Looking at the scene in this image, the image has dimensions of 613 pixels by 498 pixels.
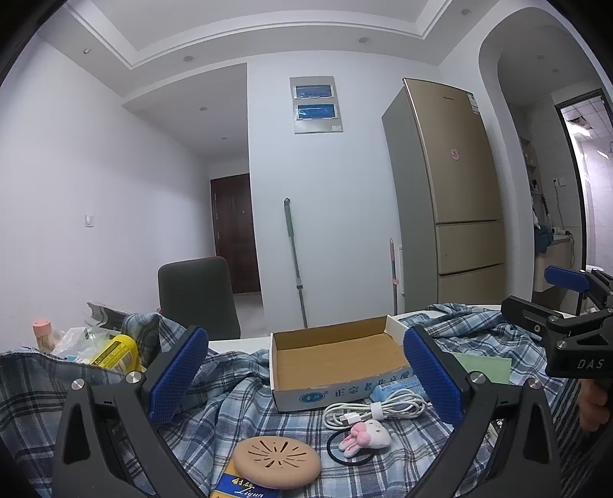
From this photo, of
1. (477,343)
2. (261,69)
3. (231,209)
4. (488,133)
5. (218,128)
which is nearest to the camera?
(477,343)

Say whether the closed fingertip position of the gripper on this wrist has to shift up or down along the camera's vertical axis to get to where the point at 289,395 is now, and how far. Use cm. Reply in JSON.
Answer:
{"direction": "down", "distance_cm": 13.4}

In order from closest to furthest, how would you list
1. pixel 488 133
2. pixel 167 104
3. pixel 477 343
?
pixel 477 343, pixel 488 133, pixel 167 104

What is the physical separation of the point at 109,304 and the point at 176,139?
232.2 centimetres

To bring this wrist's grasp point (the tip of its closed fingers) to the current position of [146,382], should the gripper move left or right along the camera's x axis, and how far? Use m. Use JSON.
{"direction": "left", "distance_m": 0.059}

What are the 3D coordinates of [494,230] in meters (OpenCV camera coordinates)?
(1.055, -0.160, 1.005)

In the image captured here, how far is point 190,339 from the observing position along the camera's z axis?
0.097 meters

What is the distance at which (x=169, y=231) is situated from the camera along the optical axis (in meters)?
2.533

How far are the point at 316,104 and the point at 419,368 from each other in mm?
1746

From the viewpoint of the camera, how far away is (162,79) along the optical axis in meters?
1.330

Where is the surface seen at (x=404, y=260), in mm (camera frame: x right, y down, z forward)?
(661, 15, 1497)

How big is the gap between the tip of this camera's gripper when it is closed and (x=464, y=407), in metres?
0.095

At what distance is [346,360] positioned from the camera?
380 mm

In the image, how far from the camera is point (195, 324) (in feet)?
3.370

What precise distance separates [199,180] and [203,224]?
0.760 m

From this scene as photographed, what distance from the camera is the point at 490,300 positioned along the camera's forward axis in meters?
1.047

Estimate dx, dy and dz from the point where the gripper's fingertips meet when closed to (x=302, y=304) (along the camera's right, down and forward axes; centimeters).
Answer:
(-2.4, 26.4, 138.4)

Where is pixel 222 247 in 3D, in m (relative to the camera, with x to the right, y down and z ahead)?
(-1.525, -0.198, 4.123)

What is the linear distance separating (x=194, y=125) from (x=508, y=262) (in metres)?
3.448

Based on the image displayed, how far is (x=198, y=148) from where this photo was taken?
3076mm

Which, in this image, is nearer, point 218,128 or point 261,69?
point 261,69

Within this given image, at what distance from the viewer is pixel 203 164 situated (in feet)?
12.103

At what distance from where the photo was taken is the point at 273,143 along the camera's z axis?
1.438 metres

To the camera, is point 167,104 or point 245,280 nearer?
point 167,104

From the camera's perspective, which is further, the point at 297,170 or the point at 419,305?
the point at 297,170

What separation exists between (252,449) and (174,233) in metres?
3.020

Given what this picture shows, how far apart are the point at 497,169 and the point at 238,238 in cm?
391.0
